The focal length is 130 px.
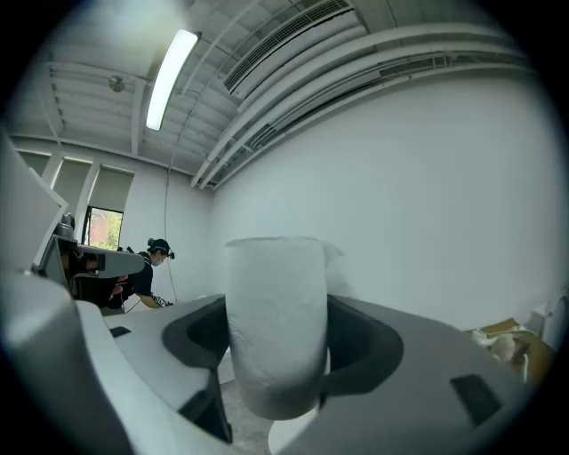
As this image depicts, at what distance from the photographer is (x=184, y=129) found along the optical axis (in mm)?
1374

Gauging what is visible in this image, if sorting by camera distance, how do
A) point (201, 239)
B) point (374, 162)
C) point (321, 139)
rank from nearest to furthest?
point (374, 162)
point (321, 139)
point (201, 239)

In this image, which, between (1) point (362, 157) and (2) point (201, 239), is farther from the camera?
(2) point (201, 239)

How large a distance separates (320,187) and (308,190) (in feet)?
0.35

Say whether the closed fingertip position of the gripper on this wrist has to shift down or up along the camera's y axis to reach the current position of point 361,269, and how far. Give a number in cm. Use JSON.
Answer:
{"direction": "down", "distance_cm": 22.1}

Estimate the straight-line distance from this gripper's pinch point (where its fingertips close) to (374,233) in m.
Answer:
0.88

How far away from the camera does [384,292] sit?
675 millimetres

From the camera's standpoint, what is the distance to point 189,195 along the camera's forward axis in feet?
7.05

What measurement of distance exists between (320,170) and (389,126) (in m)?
0.67

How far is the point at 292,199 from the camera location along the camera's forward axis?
122.0 centimetres

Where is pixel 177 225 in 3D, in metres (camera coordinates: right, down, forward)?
(-1.797, -0.044, 1.927)

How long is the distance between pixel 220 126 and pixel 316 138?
132.3 centimetres

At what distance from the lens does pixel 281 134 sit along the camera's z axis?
1.31m

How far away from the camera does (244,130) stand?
1.57 m

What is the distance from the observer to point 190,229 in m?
2.10

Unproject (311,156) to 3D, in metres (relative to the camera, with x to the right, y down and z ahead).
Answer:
(0.257, -0.660, 1.151)

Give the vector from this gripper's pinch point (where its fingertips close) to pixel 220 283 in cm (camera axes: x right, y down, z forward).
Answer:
(-97.6, 81.1, 180.1)

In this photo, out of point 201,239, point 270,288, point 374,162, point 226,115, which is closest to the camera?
point 270,288

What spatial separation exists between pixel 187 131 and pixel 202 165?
1.868 ft

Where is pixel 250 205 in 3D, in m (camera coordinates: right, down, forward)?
(-0.418, -0.276, 1.633)

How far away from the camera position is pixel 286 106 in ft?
3.29

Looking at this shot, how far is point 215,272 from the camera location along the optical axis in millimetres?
2046

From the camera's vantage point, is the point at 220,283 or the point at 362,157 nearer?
the point at 362,157

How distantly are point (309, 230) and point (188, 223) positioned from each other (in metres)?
2.14

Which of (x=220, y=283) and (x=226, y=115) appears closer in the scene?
(x=226, y=115)

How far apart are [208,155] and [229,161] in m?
0.62

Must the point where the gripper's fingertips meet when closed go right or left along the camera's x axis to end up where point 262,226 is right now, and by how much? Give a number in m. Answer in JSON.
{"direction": "left", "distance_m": 0.221}
